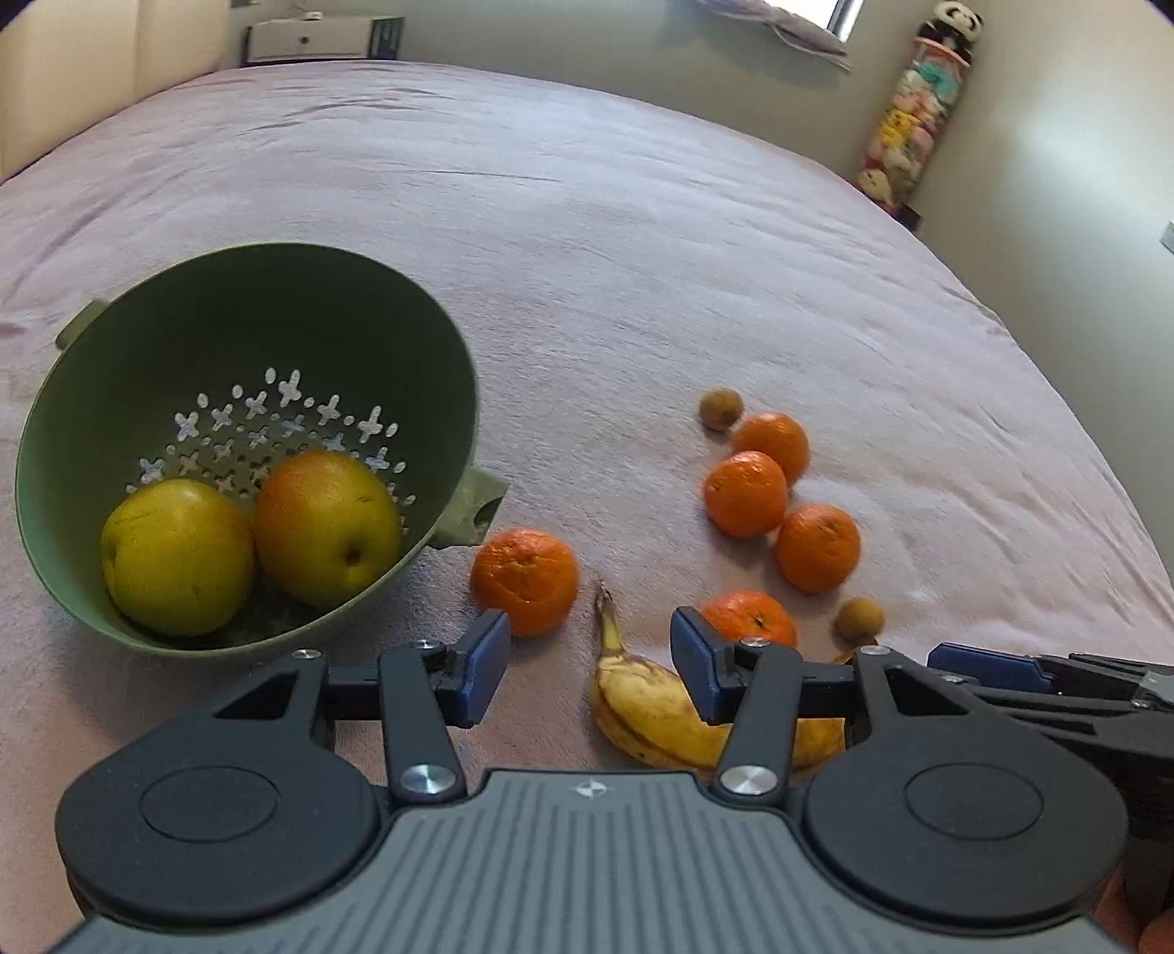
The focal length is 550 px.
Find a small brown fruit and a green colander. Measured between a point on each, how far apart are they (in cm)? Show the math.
Small brown fruit: pixel (719, 412), depth ≈ 32.8 cm
Green colander: pixel (238, 359), depth ≈ 24.0 cm
Offset in the image plane ≈ 26.5 cm
Depth offset = 32.8 − 24.0 = 8.8 cm
Straight-line distance = √(offset in the image plane² + depth offset²) = √(26.5² + 8.8²) = 27.9 cm
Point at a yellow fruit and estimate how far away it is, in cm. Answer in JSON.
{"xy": [177, 544], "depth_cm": 15.0}
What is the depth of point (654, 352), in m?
0.37
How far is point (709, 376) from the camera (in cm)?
37.2
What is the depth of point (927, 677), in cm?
7.9
